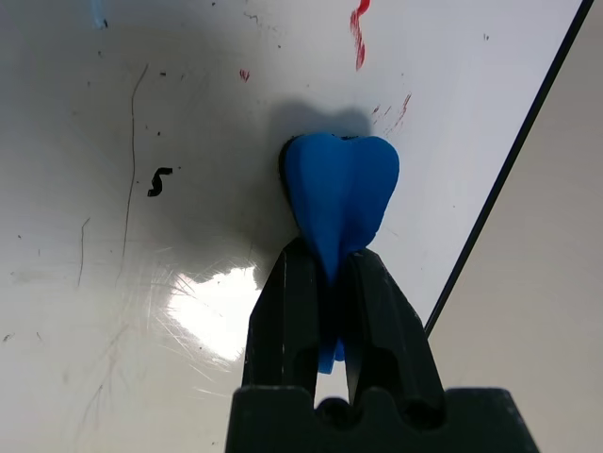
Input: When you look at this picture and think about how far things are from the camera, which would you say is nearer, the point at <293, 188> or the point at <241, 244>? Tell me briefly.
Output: Should be the point at <293, 188>.
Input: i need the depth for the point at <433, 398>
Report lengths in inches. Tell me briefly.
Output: Estimated at 2.7 inches.
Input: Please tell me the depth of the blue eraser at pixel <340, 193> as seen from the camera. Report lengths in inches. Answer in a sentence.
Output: That's 4.3 inches.
